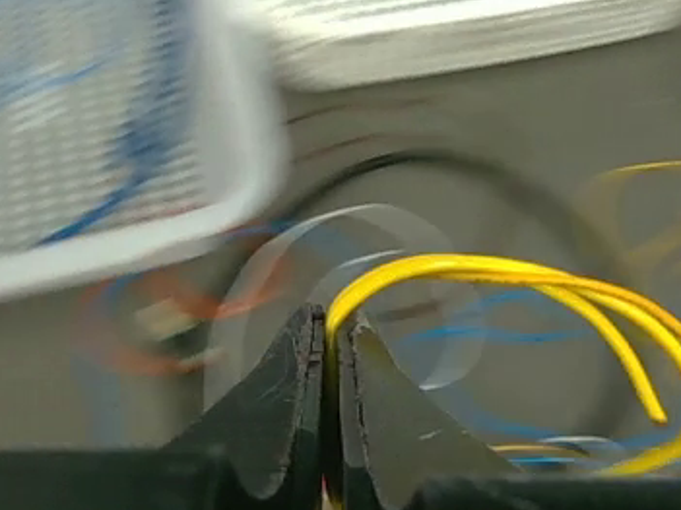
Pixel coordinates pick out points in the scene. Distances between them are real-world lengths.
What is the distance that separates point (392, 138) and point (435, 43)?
65 mm

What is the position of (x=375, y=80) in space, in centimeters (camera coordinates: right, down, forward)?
(2.2, -11.3, 48.6)

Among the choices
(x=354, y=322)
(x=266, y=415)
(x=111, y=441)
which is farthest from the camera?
(x=111, y=441)

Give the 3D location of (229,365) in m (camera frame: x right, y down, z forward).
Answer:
(-0.060, 0.060, 0.415)

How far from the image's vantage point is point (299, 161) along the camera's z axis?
0.47 metres

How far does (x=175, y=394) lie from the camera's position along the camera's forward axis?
40.9cm

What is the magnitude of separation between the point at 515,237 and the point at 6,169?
31.1cm

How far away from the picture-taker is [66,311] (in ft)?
1.40

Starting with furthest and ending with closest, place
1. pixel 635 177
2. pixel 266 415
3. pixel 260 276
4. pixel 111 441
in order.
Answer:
pixel 635 177 > pixel 260 276 > pixel 111 441 > pixel 266 415

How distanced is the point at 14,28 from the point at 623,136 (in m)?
0.41

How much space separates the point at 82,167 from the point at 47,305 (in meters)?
0.09

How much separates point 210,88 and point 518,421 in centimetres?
24.9

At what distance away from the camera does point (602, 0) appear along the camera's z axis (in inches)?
16.86

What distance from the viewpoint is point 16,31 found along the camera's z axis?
1.644 feet

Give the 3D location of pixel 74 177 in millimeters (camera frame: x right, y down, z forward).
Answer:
(-162, -48, 458)

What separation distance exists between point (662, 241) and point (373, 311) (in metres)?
0.18

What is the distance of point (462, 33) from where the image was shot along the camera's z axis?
442 mm

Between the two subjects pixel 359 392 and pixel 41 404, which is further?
pixel 41 404

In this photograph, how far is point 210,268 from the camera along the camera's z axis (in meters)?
0.44

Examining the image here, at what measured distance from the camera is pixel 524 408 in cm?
41.1

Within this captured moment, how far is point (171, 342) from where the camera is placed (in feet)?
1.38

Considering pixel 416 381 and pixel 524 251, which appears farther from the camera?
pixel 524 251
